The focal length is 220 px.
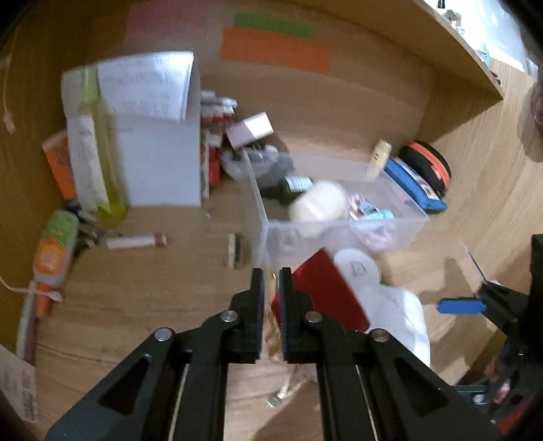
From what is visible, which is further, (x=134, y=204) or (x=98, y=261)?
(x=134, y=204)

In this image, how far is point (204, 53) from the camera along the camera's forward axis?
0.266 meters

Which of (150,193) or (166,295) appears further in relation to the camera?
(150,193)

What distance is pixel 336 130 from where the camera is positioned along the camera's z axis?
42.4 centimetres

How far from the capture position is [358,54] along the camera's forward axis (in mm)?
310

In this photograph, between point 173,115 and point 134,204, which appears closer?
point 173,115

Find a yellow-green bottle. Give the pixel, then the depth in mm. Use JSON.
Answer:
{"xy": [98, 151], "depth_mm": 185}

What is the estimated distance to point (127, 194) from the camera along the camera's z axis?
0.269m

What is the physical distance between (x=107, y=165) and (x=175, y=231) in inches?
5.15

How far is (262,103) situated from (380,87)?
0.889 feet

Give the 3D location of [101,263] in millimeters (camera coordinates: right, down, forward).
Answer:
(-208, 52, 199)

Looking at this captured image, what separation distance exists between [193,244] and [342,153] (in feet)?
1.266

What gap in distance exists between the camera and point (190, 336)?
71mm

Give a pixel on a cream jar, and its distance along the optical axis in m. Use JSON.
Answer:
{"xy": [319, 204], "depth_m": 0.258}

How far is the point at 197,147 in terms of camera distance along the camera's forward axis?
0.251 metres

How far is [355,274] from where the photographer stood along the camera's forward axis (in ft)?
0.727

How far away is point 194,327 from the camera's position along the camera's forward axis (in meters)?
0.177

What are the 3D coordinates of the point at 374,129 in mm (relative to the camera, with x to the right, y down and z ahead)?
(244, -217, 437)

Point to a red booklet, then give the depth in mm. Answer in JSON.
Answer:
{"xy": [326, 295], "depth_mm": 143}

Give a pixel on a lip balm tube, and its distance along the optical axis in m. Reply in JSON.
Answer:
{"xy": [137, 242], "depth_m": 0.223}

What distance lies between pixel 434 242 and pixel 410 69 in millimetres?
403

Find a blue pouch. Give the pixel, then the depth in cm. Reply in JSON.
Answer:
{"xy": [413, 183], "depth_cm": 38.5}

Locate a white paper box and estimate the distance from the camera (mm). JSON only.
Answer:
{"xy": [158, 134], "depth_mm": 227}
